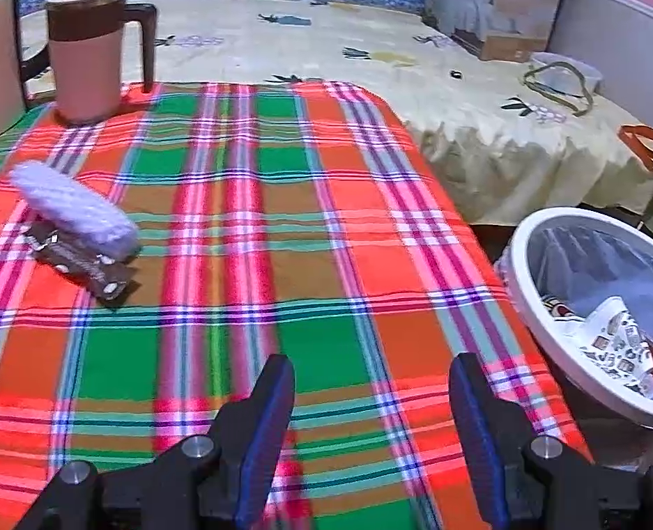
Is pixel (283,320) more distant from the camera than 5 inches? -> Yes.
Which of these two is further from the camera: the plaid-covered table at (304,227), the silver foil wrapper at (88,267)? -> The plaid-covered table is the farther one.
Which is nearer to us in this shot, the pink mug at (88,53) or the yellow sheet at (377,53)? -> The pink mug is closer to the camera.
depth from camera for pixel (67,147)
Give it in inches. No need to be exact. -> Depth: 13 inches.
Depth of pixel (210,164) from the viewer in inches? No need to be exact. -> I'd estimate 13 inches.
